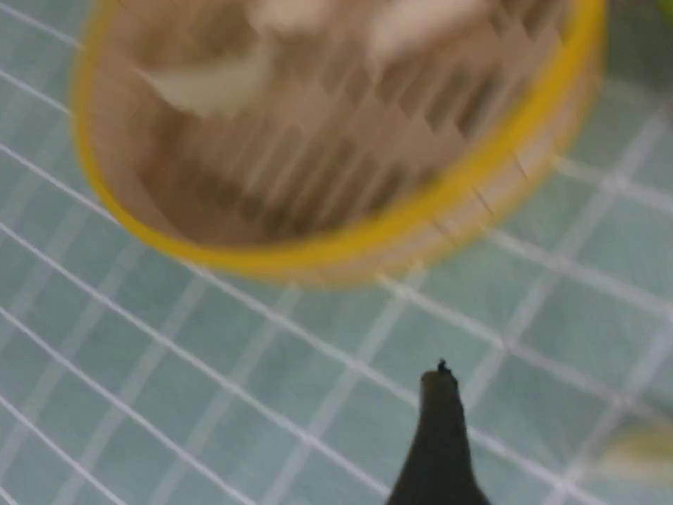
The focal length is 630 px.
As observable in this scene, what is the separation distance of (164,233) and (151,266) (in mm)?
83

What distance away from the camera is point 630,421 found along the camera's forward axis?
0.229m

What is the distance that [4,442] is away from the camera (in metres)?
0.347

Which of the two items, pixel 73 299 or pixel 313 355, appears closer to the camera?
pixel 313 355

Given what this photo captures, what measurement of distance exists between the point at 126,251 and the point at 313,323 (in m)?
0.120

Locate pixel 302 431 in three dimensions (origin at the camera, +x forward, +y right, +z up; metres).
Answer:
(0.279, -0.015, -0.079)

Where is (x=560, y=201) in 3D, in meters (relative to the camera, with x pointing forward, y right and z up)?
(0.258, 0.091, 0.021)

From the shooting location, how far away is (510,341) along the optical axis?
0.252 m

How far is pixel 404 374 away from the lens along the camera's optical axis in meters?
0.266

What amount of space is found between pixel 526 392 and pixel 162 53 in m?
0.232

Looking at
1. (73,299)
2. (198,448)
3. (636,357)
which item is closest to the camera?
(636,357)

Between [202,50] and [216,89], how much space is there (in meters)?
0.041

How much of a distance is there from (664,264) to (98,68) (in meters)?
0.252

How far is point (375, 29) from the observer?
0.888ft

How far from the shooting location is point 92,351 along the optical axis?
0.336 metres

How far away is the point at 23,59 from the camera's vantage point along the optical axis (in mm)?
419

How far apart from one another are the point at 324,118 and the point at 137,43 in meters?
0.105

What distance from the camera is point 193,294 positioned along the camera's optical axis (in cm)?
31.9

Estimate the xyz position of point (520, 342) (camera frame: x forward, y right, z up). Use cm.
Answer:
(25.1, 7.3, -3.6)

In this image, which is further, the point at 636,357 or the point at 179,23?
the point at 179,23

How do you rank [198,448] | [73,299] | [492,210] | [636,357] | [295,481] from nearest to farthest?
[636,357]
[492,210]
[295,481]
[198,448]
[73,299]

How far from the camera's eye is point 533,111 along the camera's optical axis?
20.6 cm

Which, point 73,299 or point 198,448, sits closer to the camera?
point 198,448
